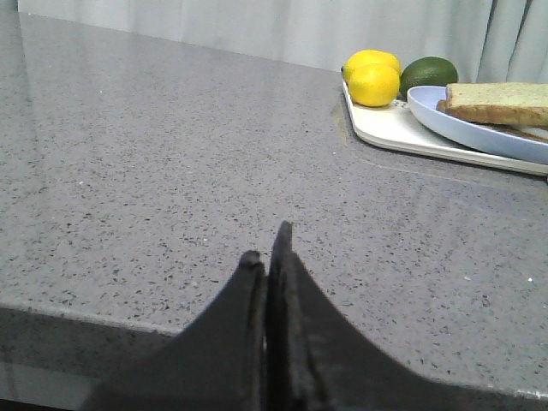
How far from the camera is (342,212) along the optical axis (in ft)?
0.991

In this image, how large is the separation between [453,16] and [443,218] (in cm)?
52.9

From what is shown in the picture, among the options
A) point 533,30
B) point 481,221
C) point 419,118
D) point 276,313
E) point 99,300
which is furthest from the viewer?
point 533,30

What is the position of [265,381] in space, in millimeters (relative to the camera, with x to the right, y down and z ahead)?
(-2, 43, 93)

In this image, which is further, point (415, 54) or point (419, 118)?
point (415, 54)

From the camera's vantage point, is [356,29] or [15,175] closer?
[15,175]

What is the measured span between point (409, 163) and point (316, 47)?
1.335ft

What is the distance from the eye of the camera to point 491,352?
0.204 meters

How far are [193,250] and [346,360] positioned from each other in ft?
0.588

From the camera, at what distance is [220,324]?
0.078 metres

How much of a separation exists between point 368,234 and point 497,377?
11.2cm

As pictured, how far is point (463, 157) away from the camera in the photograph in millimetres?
423

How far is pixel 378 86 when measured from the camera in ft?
1.753

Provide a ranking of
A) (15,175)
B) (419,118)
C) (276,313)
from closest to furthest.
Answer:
(276,313) < (15,175) < (419,118)

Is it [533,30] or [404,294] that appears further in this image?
[533,30]

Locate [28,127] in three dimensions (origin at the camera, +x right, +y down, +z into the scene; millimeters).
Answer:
(-200, -48, 344)

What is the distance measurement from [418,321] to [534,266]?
120 mm

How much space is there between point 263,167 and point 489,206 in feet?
0.627

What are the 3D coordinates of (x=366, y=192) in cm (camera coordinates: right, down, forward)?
(7.4, 0.5, 33.9)

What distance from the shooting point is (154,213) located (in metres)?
0.264

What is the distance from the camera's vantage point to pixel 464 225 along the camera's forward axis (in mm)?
315

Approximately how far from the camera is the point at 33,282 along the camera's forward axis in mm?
198

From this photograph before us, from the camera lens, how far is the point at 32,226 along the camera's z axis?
0.234m
